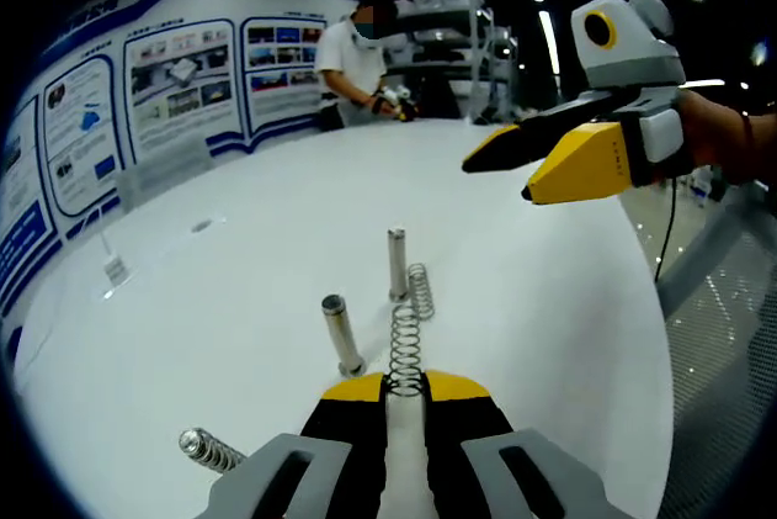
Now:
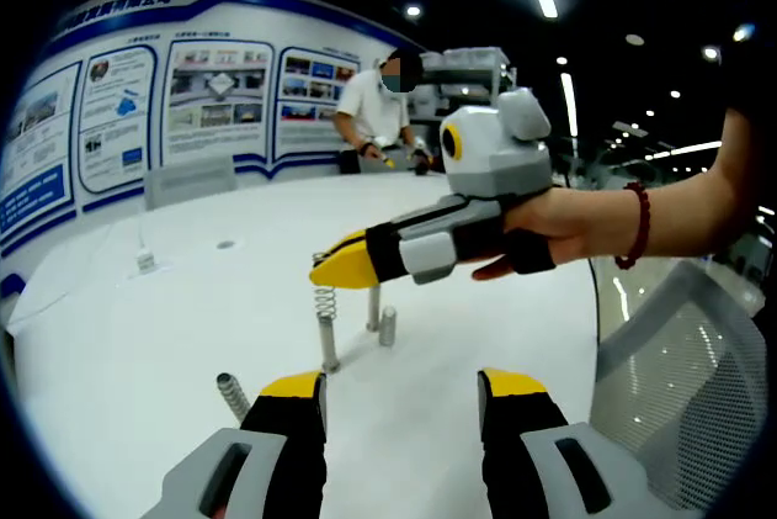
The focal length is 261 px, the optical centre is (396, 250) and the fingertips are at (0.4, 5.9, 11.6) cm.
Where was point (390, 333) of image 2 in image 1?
[425, 297]
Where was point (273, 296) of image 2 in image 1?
[262, 277]
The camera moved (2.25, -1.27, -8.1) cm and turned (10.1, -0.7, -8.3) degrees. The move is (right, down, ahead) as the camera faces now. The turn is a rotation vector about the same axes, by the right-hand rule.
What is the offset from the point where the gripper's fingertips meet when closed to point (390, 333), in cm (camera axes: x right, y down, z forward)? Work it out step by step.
In image 1: (425, 297)
Lens distortion: small
Without the rotation = (425, 297) rotated by (-10.1, 0.7, 8.3) degrees = (419, 351)
Parallax in x = 419 − 390 = 29 px
Pixels from centre = 419 − 396 = 23 px
Depth = (focal length × move right − pixels from centre × move ahead) / parallax = (261 × 2.25 − 23 × (-8.1)) / 29 = (587.25 − (-186.3)) / 29 = 773.55 / 29 = 26.7 cm
Right of the camera ≈ -0.6 cm
Down from the camera ≈ 8.8 cm
Offset = (right, down, depth) − fingertips = (-0.6, 8.8, 26.7) − (0.4, 5.9, 11.6) = (-1.0, 2.9, 15.1) cm
Between the fingers? no
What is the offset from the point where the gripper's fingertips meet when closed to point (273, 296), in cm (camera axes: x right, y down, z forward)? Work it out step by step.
In image 1: (262, 277)
Lens distortion: small
Without the rotation = (262, 277) rotated by (-10.1, 0.7, 8.3) degrees = (256, 304)
Parallax in x = 256 − 273 = -17 px
Pixels from centre = 256 − 396 = -140 px
Depth = (focal length × move right − pixels from centre × move ahead) / parallax = (261 × 2.25 − (-140) × (-8.1)) / (-17) = (587.25 − 1134) / (-17) = -546.75 / (-17) = 32.2 cm
Right of the camera ≈ -16.7 cm
Down from the camera ≈ 6.3 cm
Offset = (right, down, depth) − fingertips = (-16.7, 6.3, 32.2) − (0.4, 5.9, 11.6) = (-17.1, 0.4, 20.6) cm
Between the fingers? no
